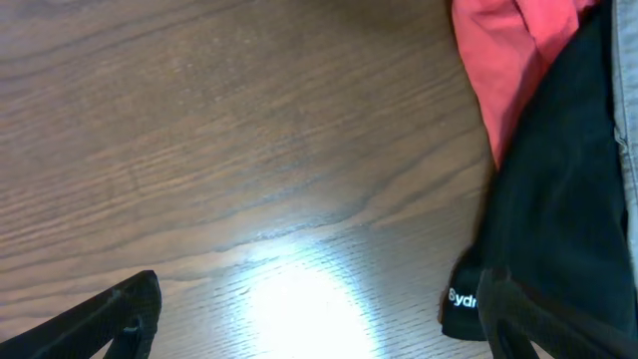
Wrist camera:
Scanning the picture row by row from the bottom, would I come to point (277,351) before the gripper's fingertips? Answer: Yes.
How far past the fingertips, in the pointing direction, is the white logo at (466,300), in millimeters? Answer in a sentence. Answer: Only counting the approach direction, the white logo at (466,300) is forward of the fingertip plane by 118 millimeters.
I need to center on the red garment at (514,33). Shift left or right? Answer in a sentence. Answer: To line up with the red garment at (514,33), the gripper must shift right.
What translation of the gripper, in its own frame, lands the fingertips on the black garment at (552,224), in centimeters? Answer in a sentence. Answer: Go 17.1 centimeters to the right, 5.6 centimeters down and 12.7 centimeters forward.
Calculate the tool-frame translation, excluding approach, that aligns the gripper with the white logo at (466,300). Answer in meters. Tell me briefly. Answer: Move 0.116 meters to the right and 0.120 meters down.
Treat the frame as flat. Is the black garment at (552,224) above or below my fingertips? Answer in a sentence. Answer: In the frame, the black garment at (552,224) is above the fingertips.
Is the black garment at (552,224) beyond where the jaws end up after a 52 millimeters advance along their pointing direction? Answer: yes
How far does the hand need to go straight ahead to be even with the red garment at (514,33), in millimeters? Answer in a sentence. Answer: Moving straight along its axis, the tool tip reaches the level of the red garment at (514,33) after 173 millimeters.
